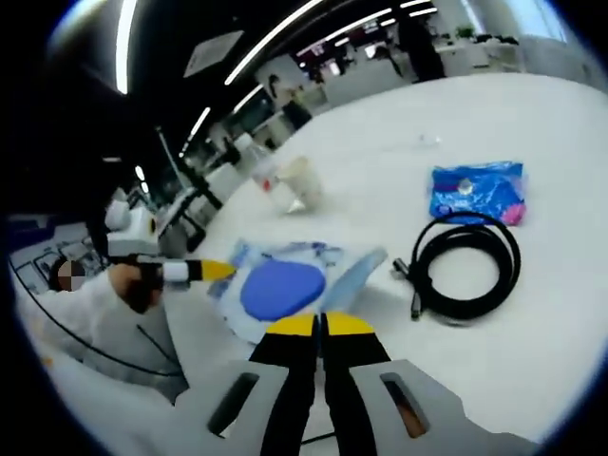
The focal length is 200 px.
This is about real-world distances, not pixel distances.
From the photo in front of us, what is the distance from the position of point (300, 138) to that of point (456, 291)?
864 mm

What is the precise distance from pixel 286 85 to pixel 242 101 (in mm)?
1764

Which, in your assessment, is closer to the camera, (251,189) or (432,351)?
(432,351)

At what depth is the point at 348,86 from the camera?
932 millimetres

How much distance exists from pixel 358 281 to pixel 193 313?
1.274ft

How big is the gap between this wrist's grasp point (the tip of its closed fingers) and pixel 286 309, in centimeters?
5.1

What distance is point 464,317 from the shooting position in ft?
0.371

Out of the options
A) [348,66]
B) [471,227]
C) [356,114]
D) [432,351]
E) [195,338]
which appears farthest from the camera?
[348,66]

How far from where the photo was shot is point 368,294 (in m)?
0.195

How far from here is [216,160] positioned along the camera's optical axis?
183.58 inches

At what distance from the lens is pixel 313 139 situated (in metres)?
0.726

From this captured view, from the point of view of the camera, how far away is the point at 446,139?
11.58 inches

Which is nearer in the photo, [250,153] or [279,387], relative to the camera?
[279,387]

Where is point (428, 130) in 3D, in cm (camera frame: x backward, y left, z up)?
(-34.6, -24.3, 19.5)

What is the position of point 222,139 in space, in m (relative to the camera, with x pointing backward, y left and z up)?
(-4.451, 2.336, 2.124)

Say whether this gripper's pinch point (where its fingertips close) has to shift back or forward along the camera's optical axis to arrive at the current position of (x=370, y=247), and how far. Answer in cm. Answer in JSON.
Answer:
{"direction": "forward", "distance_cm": 11.0}

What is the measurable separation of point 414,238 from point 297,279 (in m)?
0.136

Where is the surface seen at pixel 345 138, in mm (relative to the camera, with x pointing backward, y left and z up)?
(-554, -91, 248)

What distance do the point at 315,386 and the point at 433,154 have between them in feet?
1.210

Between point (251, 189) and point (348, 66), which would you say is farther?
point (348, 66)

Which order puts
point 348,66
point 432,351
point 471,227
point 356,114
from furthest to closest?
point 348,66 > point 356,114 > point 471,227 > point 432,351

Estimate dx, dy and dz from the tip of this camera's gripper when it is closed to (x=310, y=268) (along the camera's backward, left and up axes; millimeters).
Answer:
(-61, 15, 12)

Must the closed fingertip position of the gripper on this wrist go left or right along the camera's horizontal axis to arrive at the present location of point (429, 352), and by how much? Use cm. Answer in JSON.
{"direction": "right", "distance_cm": 8.3}

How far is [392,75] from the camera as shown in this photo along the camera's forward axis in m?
0.760

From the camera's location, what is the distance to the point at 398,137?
1.288 ft

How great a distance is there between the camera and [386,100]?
65.5 cm

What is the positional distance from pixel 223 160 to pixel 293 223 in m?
5.175
